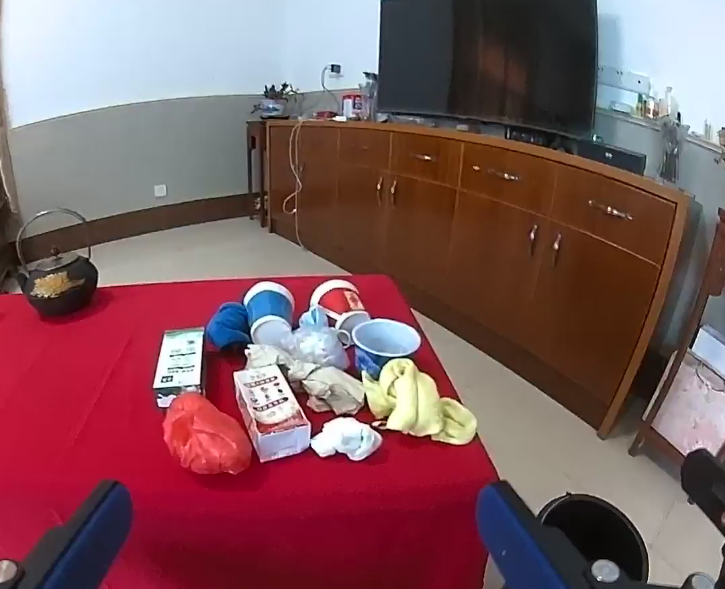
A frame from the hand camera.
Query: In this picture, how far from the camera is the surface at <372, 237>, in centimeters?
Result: 188.9 centimeters or so.
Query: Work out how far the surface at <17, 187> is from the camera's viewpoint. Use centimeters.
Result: Around 197.6 centimeters.
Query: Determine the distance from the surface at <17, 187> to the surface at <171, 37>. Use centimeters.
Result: ~149.5 centimeters
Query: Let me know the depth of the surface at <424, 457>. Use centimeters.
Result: The camera is 38.1 centimeters from the surface at <424, 457>.
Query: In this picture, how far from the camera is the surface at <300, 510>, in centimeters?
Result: I'd say 31.9 centimeters.
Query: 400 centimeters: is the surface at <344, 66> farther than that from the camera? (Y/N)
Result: N
